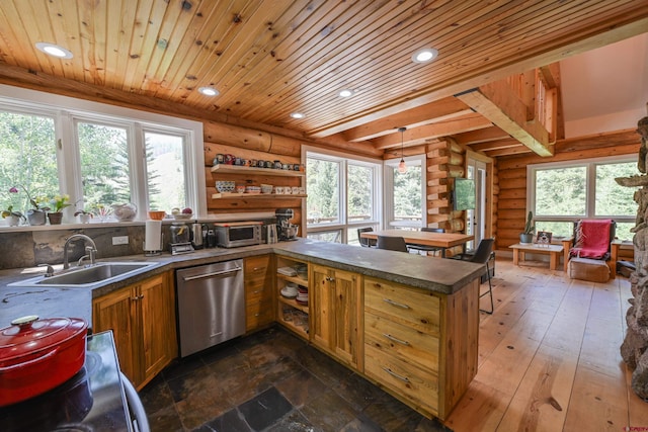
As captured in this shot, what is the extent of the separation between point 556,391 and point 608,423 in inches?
10.8

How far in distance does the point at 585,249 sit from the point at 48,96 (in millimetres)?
7597

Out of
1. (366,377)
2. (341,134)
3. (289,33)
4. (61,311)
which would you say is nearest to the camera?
(61,311)

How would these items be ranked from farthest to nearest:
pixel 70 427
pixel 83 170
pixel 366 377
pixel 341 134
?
pixel 341 134, pixel 83 170, pixel 366 377, pixel 70 427

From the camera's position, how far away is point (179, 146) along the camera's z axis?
283cm

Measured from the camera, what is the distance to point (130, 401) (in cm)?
65

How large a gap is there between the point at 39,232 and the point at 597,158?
8133 mm

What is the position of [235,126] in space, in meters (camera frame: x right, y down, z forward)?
(-1.07, -1.08, 3.14)

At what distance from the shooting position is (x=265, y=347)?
2414 mm

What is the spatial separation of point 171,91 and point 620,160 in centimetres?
729

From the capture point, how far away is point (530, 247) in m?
5.12

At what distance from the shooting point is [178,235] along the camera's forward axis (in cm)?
252

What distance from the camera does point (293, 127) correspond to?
142 inches

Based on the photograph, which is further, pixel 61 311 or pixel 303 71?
pixel 303 71

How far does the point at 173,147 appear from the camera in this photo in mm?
2789

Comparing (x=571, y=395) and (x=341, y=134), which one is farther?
(x=341, y=134)

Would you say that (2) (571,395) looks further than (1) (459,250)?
No

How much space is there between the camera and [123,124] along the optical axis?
247 centimetres

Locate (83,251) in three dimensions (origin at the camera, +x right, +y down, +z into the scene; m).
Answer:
(-2.01, 0.30, 2.17)

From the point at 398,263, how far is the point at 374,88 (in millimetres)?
1606

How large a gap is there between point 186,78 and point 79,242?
1625 mm

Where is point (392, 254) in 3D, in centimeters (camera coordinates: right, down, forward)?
(59, 33, 224)

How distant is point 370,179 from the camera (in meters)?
5.14
